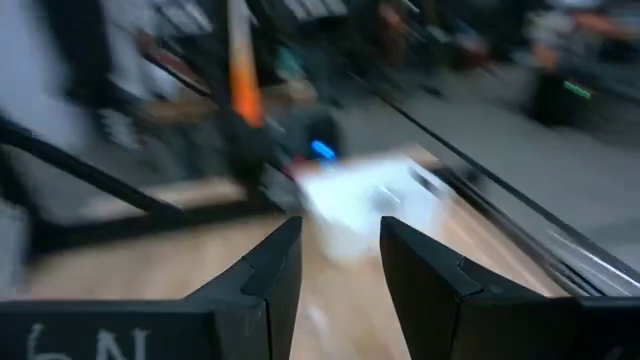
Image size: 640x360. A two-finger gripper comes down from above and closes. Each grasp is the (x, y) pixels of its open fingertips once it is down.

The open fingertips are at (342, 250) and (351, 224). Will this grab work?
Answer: Yes

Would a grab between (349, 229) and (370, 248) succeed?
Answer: Yes

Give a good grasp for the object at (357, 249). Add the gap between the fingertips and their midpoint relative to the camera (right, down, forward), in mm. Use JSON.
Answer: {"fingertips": [[315, 238], [378, 229]], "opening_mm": 88, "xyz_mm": [40, 78, 449]}

